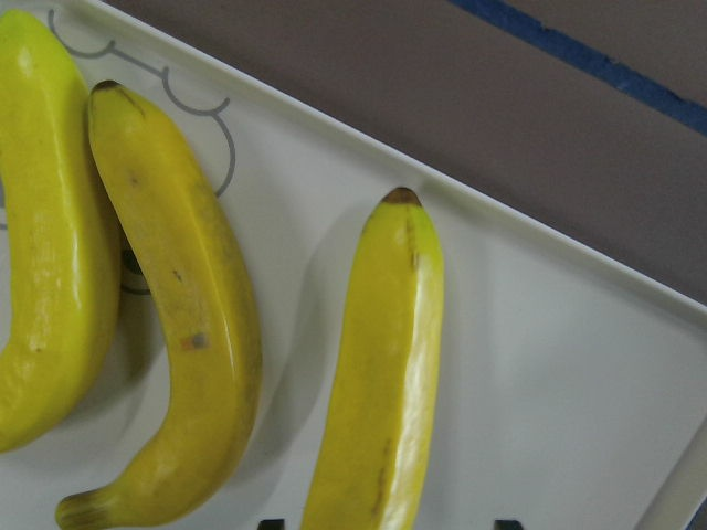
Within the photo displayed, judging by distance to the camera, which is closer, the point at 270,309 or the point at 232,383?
the point at 232,383

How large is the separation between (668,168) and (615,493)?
0.490 feet

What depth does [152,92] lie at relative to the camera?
224 millimetres

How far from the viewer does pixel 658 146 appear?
8.62 inches

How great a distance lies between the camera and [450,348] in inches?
9.17

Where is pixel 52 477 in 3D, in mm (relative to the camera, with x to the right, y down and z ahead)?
(-148, 103, 251)

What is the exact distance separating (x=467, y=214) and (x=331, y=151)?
65 millimetres

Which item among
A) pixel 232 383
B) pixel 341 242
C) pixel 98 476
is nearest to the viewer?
pixel 232 383

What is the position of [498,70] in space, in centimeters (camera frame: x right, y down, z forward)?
(6.1, -8.4, 21.7)

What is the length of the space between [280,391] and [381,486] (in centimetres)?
7.6

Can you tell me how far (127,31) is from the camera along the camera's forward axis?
21.8 cm

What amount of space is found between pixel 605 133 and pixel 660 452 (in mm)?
147

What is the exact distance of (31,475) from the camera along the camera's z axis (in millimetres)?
250

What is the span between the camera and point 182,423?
0.210 m

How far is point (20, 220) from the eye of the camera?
0.665ft

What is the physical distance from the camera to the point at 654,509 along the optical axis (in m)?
0.238

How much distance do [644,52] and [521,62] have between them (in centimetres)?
5.1

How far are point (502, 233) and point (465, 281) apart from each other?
0.026 metres

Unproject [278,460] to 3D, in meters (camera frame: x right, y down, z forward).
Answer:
(-0.036, 0.092, 0.245)

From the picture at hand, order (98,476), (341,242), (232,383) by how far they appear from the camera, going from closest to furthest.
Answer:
(232,383), (341,242), (98,476)

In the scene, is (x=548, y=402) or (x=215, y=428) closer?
(x=215, y=428)

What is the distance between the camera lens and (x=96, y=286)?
0.213 m

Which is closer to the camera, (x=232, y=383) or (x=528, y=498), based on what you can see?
(x=232, y=383)
